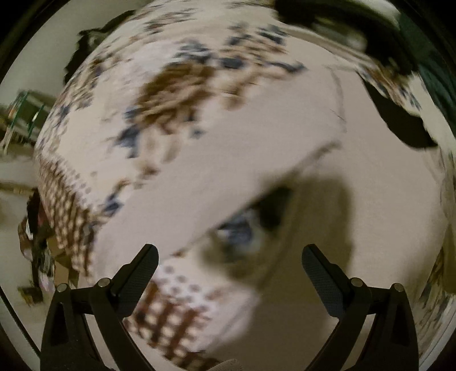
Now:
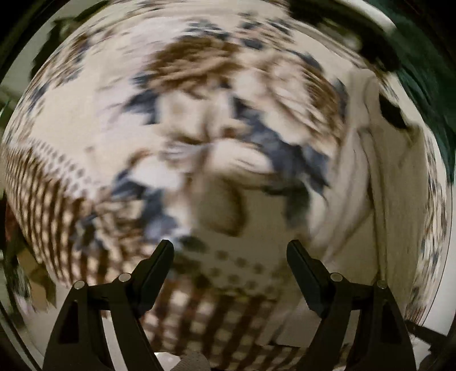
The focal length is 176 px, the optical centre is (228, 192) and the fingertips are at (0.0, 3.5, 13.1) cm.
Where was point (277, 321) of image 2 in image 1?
[212, 335]
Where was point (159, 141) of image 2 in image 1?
[135, 173]
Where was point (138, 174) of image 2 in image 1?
[121, 198]
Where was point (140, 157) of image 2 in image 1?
[123, 185]
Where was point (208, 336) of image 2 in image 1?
[156, 329]
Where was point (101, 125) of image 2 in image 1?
[102, 155]
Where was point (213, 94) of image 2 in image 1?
[180, 128]
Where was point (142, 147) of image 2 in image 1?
[124, 178]
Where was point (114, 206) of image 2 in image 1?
[105, 219]
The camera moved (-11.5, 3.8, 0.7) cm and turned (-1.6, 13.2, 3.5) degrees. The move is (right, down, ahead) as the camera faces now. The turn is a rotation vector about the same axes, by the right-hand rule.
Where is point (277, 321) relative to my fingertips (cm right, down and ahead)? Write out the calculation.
In image 1: (212, 335)
Lens distortion: too large to triangulate
Depth by eye ≈ 17.5 cm
Right of the camera ≈ 6.3 cm
Down from the camera ≈ 16.8 cm
Offset = (right, down, depth) - fingertips = (6.3, 16.8, 17.5) - (0.0, 3.5, 13.1) = (6.3, 13.3, 4.4) cm
If I closed now, would that point be between the fingertips? no
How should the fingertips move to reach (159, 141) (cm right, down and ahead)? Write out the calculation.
In image 1: (135, 173)
Lens distortion: too large to triangulate
Depth by eye ≈ 20.3 cm
Right of the camera ≈ -8.8 cm
Down from the camera ≈ -6.5 cm
Offset = (right, down, depth) - fingertips = (-8.8, -6.5, 20.3) - (0.0, 3.5, 13.1) = (-8.8, -10.0, 7.2) cm
If I closed now, would that point be between the fingertips? no
